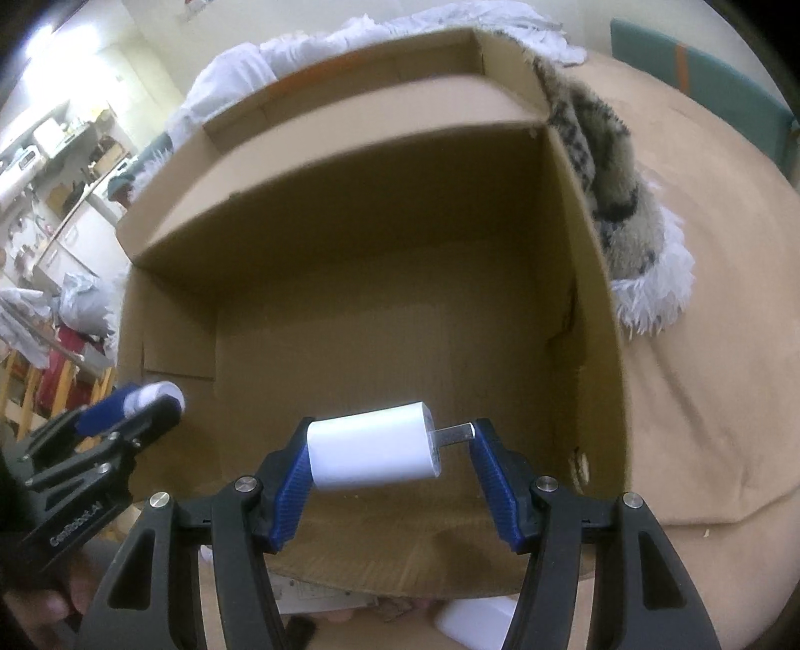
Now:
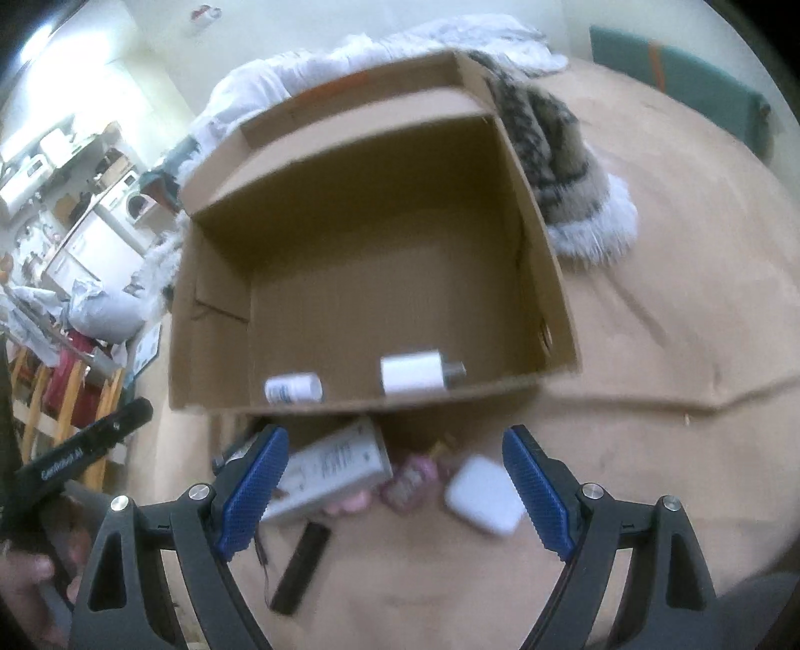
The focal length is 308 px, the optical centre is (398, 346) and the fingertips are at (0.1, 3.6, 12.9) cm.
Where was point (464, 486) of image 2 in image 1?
[456, 618]
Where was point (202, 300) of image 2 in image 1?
[151, 368]
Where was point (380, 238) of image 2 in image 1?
[376, 284]
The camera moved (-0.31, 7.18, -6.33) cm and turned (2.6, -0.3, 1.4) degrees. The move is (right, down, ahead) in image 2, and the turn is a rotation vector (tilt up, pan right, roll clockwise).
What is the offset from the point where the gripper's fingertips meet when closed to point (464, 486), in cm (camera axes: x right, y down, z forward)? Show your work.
Match in image 1: (456, 618)
Lens distortion: too large to triangulate
Estimated depth ≈ 18.3 cm
Right of the camera ≈ 4.4 cm
Down from the camera ≈ 9.1 cm
Offset = (right, down, depth) − fingertips = (4.4, 9.1, 18.3) − (0.1, 3.6, 12.9) = (4.3, 5.5, 5.4) cm
Between the fingers? no
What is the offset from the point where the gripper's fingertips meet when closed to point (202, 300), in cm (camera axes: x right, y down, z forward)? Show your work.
Match in image 1: (151, 368)
Lens distortion: too large to triangulate
Estimated depth ≈ 24.4 cm
Right of the camera ≈ -18.3 cm
Down from the camera ≈ -4.3 cm
Offset = (right, down, depth) − fingertips = (-18.3, -4.3, 24.4) − (0.1, 3.6, 12.9) = (-18.4, -7.9, 11.5) cm
Between the fingers? no
